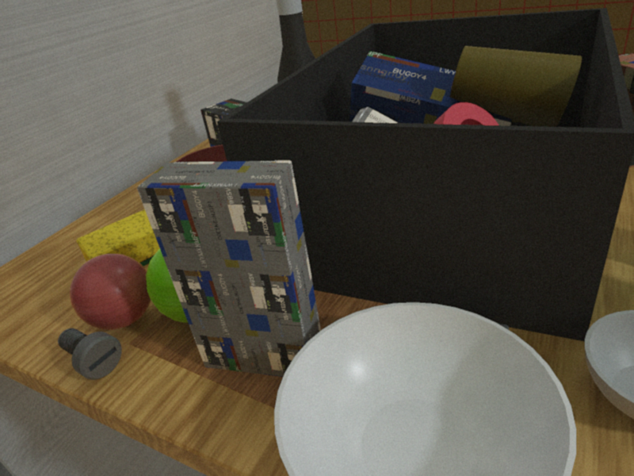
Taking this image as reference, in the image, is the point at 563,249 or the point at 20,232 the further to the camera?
the point at 20,232

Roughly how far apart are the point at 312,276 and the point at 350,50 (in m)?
0.332

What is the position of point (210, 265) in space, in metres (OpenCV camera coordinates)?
(-0.074, 0.019, 0.323)

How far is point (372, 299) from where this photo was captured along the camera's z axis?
0.434 meters

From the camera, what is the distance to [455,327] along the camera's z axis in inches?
13.35

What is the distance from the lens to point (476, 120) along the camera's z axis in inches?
15.87

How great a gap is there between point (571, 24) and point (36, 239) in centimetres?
78.4

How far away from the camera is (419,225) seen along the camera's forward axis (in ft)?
1.207

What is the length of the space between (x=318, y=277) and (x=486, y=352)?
174mm

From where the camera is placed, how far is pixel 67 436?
787 mm

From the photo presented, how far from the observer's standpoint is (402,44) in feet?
2.228

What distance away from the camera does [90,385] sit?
394mm

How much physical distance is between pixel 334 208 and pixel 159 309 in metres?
0.179

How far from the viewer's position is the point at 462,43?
645mm

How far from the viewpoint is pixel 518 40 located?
61.6cm

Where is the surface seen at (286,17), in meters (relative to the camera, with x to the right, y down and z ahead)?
(-0.037, -0.266, 0.565)

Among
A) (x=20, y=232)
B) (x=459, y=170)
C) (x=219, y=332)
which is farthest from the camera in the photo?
(x=20, y=232)

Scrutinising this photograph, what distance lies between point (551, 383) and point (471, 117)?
0.741 ft

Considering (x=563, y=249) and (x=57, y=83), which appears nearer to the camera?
(x=563, y=249)

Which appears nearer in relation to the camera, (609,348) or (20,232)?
(609,348)

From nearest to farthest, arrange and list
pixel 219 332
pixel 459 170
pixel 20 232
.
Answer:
pixel 459 170
pixel 219 332
pixel 20 232

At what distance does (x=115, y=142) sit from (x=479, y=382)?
691 millimetres

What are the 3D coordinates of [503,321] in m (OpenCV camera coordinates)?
(0.154, 0.069, 0.385)
